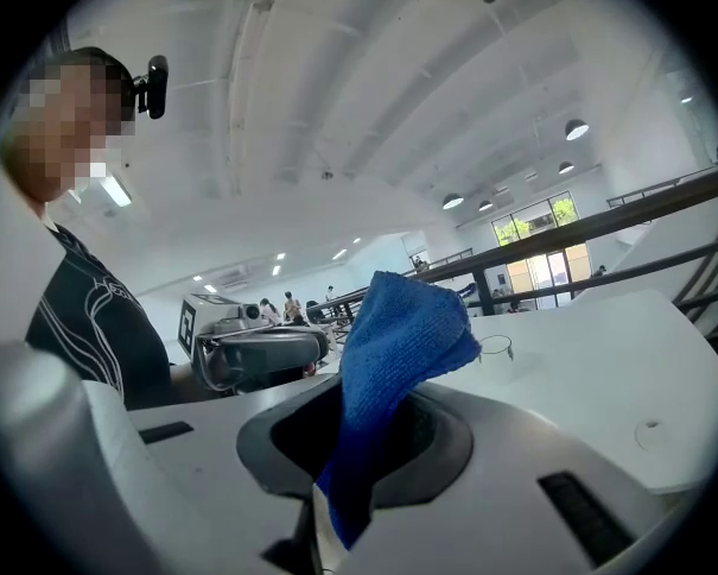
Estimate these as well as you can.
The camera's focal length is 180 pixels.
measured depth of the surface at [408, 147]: 138 in.
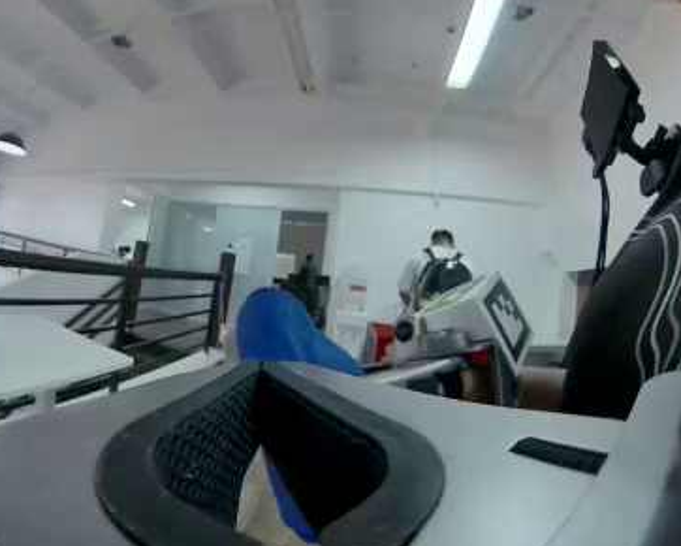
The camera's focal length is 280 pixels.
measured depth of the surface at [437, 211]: 129 in.
